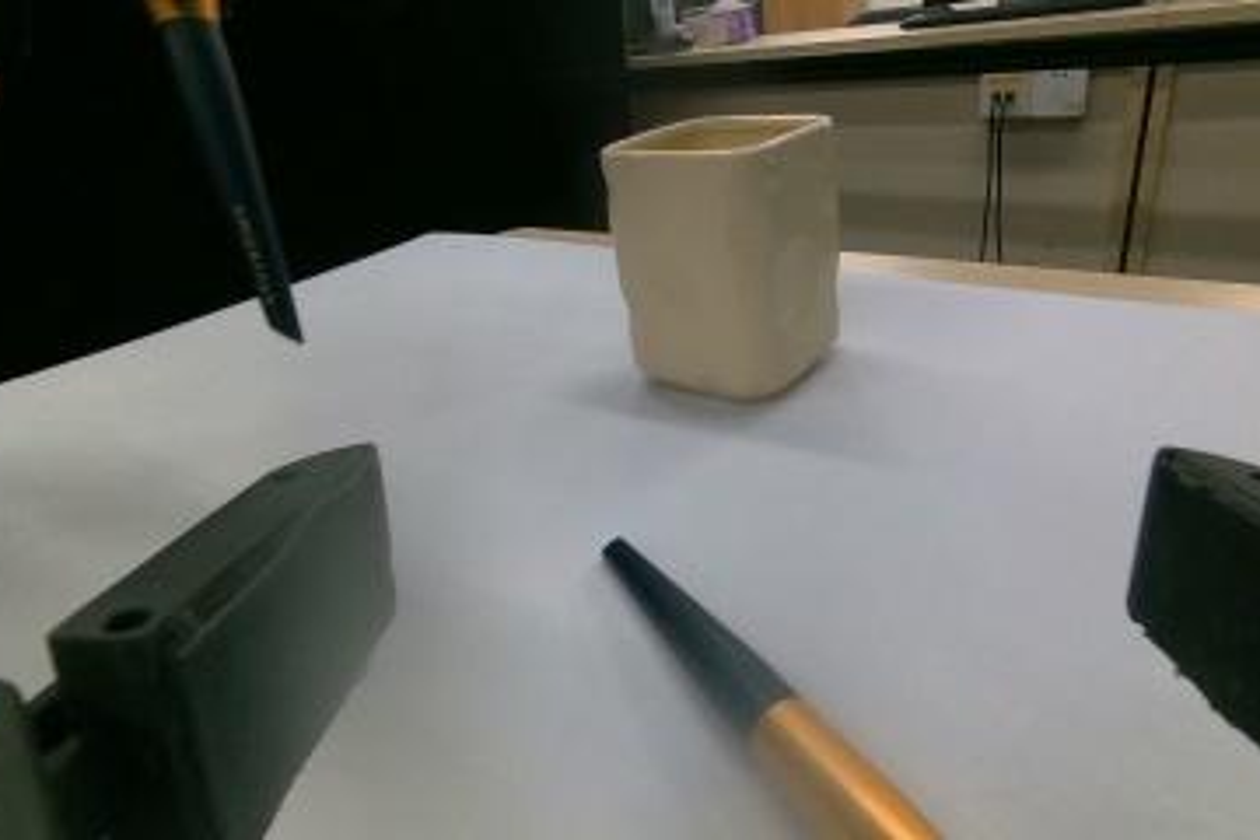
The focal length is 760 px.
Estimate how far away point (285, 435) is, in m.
0.363
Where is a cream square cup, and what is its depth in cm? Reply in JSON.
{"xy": [722, 194], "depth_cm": 28.6}
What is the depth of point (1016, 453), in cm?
27.6
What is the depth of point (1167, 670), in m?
0.186
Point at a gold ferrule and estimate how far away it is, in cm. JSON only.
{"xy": [852, 803], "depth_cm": 14.7}
